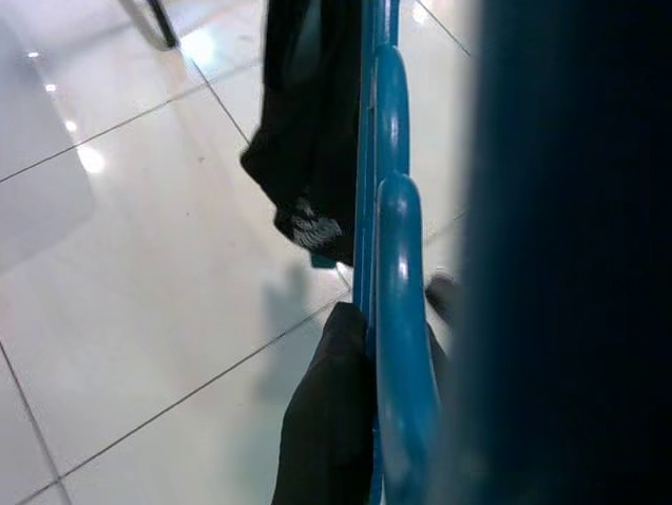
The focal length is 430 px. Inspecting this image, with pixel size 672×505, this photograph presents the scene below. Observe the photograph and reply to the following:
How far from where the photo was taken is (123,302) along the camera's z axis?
2.343 ft

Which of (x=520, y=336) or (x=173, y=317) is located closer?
(x=520, y=336)

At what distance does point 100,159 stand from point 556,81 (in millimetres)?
889

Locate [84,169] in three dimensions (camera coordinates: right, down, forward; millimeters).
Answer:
(-470, -155, 794)

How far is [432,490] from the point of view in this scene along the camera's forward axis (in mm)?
62

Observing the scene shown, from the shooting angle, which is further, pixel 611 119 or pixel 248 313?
pixel 248 313

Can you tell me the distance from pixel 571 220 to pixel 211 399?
2.227 ft

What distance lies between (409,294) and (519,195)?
0.086 ft

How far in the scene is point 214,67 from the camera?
2.855 feet

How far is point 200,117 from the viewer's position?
2.739ft

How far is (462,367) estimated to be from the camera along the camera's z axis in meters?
0.078

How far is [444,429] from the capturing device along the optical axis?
0.067 metres

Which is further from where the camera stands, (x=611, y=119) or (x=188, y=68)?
(x=188, y=68)

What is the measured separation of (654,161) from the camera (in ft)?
0.199

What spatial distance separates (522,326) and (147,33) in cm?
105.1

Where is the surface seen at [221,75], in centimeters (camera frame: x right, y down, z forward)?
(-23.4, -36.0, 86.3)

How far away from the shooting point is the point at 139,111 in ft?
2.739

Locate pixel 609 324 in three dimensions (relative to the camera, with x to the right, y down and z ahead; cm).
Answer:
(4.1, 1.1, 6.3)

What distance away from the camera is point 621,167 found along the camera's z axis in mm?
63

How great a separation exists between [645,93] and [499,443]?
0.056 meters

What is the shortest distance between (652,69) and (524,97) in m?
0.018
